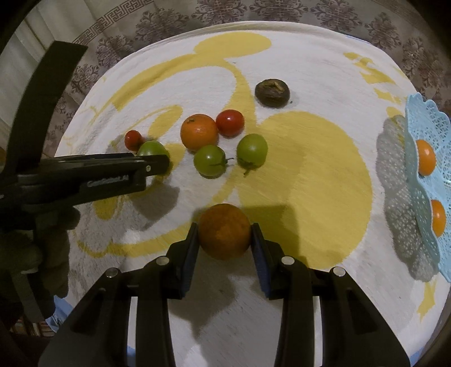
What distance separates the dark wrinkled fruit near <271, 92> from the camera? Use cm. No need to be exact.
roughly 16 centimetres
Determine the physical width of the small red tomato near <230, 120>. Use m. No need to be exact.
roughly 0.03 metres
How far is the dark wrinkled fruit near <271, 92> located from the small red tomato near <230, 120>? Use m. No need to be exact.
roughly 0.06 metres
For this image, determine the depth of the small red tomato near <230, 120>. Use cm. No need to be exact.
roughly 16 centimetres
